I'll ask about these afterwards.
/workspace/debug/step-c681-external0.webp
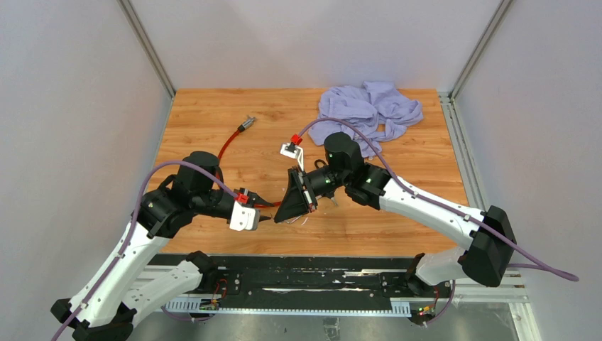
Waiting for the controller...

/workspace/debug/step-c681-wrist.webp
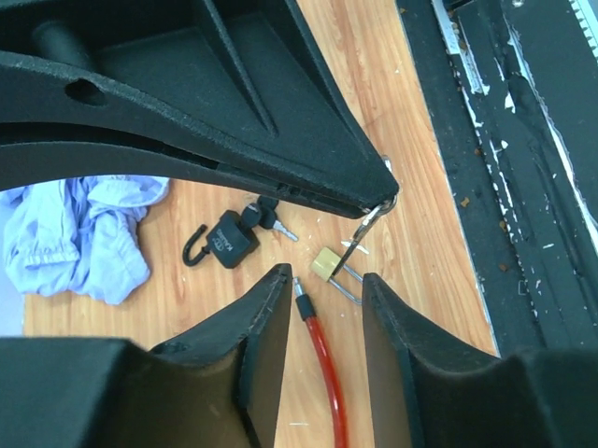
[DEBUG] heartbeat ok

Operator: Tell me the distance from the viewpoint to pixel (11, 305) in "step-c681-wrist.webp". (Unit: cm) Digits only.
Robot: 69.0
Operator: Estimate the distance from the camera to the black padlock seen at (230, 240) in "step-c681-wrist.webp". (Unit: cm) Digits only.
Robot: 48.0
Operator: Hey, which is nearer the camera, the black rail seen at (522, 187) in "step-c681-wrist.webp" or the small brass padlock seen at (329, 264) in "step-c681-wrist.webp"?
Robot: black rail
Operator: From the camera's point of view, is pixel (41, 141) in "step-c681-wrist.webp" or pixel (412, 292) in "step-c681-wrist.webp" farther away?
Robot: pixel (412, 292) in "step-c681-wrist.webp"
